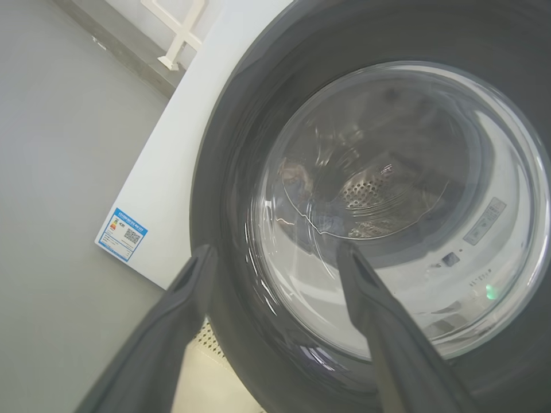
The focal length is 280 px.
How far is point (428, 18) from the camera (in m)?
0.29
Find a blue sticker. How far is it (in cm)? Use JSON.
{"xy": [121, 237], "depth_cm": 53.2}
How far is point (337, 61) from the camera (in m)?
0.33
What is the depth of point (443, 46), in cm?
30.3
